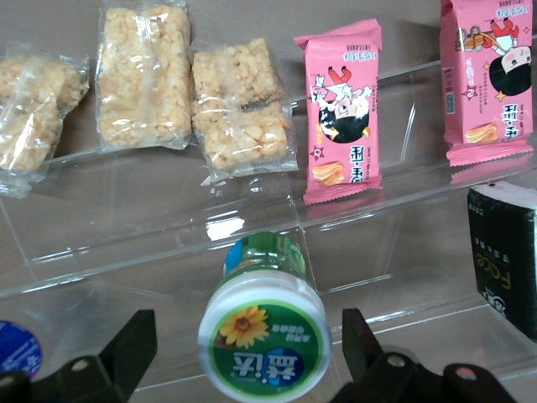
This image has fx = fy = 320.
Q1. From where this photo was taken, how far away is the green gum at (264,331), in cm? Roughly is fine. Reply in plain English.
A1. Maybe 13 centimetres.

